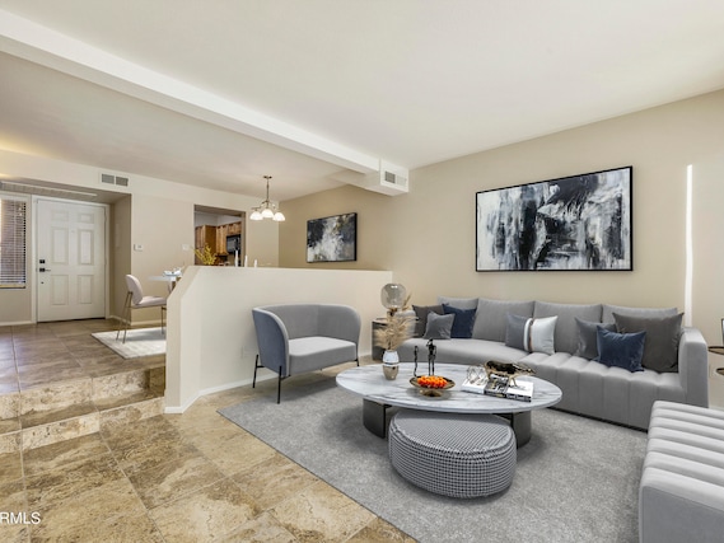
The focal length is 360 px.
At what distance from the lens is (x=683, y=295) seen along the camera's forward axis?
10.8 ft

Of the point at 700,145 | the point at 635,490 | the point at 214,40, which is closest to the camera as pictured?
the point at 635,490

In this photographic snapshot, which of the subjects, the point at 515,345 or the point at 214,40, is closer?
the point at 214,40

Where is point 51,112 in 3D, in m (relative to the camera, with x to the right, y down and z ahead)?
(-3.12, -1.60, 3.52)

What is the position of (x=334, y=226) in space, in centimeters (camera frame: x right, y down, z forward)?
(-51, -81, 647)

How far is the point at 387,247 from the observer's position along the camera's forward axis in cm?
570

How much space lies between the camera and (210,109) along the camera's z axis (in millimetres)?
3150

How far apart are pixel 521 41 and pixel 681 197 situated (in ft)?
7.25

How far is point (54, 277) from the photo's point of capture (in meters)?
6.03

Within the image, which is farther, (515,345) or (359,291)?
(359,291)

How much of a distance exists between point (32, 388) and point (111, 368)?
622 mm

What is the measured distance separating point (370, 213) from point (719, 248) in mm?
4139

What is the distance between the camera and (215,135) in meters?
4.11

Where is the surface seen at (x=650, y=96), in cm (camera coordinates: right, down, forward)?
(260, -158, 324)

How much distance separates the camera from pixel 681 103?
3.31m

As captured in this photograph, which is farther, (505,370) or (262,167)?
(262,167)

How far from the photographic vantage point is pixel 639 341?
302cm

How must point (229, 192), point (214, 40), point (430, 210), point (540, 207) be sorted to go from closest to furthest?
point (214, 40) < point (540, 207) < point (430, 210) < point (229, 192)

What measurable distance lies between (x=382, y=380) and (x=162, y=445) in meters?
1.62

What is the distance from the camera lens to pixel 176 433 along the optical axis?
8.74 feet

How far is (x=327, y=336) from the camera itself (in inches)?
166

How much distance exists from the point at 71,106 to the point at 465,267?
467 centimetres

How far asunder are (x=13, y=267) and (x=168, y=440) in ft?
17.8
